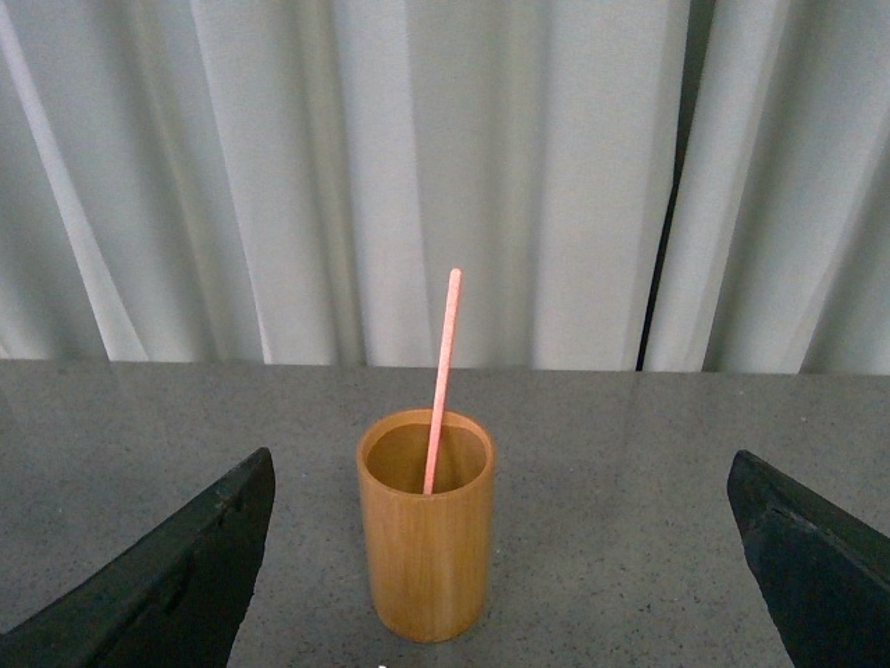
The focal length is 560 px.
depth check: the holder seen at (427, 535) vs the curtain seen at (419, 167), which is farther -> the curtain
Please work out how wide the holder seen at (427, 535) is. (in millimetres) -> approximately 74 mm
